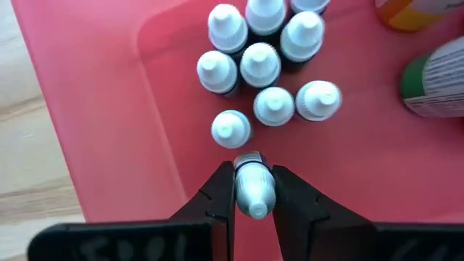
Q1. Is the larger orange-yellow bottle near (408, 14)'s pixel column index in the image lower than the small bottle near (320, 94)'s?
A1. no

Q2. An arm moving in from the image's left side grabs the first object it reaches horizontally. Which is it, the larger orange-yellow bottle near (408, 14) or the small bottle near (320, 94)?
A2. the small bottle

